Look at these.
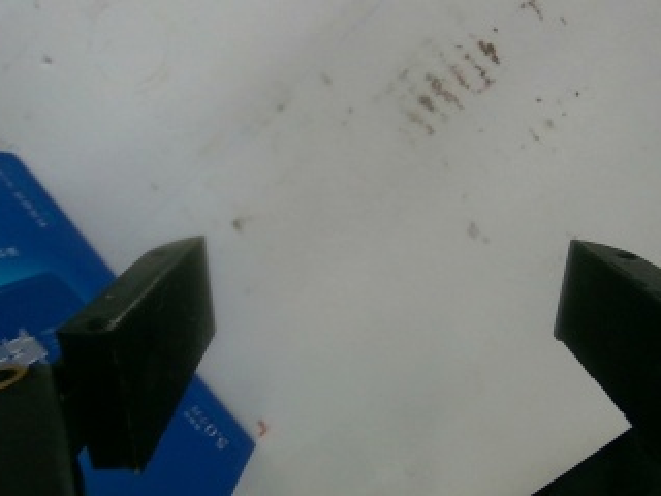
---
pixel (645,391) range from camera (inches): 3.0
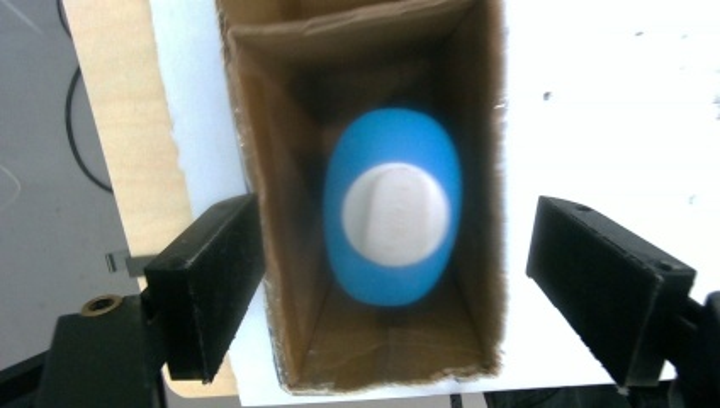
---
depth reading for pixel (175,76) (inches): 11.4
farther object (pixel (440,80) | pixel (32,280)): pixel (32,280)
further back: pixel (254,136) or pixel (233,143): pixel (233,143)
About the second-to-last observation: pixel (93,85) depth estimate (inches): 10.9
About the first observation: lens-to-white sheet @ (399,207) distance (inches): 10.6
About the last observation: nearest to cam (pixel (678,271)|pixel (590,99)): pixel (678,271)
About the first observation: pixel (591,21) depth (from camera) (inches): 9.7
